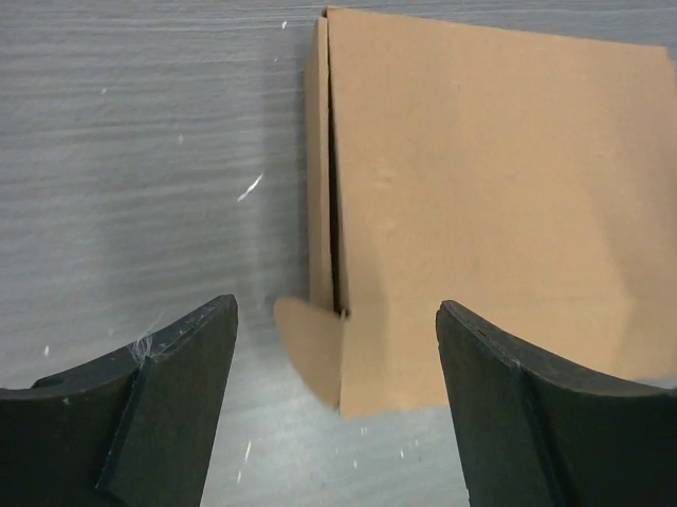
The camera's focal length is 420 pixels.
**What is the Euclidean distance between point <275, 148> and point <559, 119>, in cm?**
Roughly 19.0cm.

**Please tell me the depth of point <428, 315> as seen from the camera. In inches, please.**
It's roughly 8.4in from the lens.

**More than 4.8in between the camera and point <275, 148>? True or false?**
true

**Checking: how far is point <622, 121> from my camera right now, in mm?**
That's 276mm.

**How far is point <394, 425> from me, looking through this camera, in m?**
Estimated at 0.291m.

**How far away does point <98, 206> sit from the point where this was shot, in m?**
Its depth is about 0.260m.

